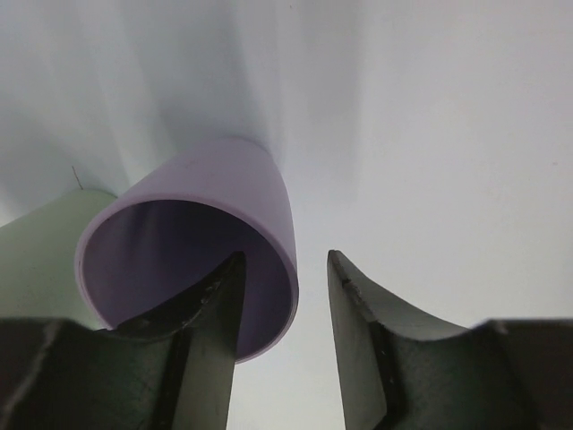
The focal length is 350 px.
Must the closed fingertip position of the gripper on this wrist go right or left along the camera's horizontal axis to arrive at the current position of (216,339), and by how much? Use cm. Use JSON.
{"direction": "left", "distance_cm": 1.8}

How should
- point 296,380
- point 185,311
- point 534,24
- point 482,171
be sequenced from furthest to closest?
point 296,380, point 482,171, point 534,24, point 185,311

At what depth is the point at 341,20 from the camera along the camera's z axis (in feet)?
0.564

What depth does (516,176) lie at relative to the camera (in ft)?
0.686

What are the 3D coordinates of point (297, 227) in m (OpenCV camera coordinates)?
(0.005, 0.007, 0.230)

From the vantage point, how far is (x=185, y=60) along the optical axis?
183mm

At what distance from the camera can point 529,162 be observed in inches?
8.05

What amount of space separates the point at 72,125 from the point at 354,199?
0.564 ft

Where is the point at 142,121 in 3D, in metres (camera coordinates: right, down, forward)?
(-0.084, -0.055, 0.199)

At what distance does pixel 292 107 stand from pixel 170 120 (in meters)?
0.070

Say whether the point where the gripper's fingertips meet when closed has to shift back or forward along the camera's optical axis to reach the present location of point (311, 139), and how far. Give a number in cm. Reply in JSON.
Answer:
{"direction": "forward", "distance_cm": 5.2}

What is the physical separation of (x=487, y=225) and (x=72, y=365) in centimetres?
24.2

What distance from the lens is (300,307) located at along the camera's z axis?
26.5 cm

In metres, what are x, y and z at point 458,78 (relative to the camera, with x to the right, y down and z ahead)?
(0.089, -0.074, 0.183)

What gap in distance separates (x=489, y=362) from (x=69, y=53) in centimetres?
22.4

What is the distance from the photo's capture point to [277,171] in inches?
7.89

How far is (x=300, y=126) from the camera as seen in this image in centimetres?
19.8

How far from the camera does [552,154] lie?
0.202 m

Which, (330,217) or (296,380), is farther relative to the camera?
(296,380)

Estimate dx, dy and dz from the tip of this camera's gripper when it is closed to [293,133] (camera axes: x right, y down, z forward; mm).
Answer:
(4, -66, 51)

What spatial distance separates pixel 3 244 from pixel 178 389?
139 mm

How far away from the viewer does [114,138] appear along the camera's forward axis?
0.204 meters

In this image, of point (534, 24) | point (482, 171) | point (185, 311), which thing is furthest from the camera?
point (482, 171)

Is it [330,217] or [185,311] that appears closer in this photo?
[185,311]

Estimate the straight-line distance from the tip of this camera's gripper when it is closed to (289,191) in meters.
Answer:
0.076

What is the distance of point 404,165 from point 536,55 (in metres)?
0.083

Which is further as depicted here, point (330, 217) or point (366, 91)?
point (330, 217)
